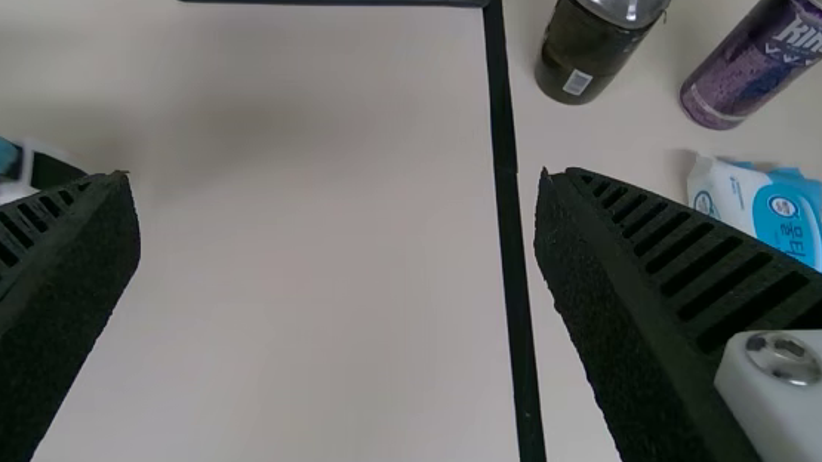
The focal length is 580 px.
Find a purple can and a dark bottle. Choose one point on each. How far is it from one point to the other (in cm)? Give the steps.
Purple can: at (776, 39), depth ≈ 39.2 cm
Dark bottle: at (606, 15), depth ≈ 39.8 cm
Offset in the image plane ≈ 11.6 cm
Depth offset = 39.8 − 39.2 = 0.6 cm
Total distance = √(offset in the image plane² + depth offset²) = √(11.6² + 0.6²) = 11.6 cm
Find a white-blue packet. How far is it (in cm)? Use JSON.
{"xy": [762, 209], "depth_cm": 40.4}
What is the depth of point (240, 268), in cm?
44.1
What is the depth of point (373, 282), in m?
0.436
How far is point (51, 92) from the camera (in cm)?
50.5
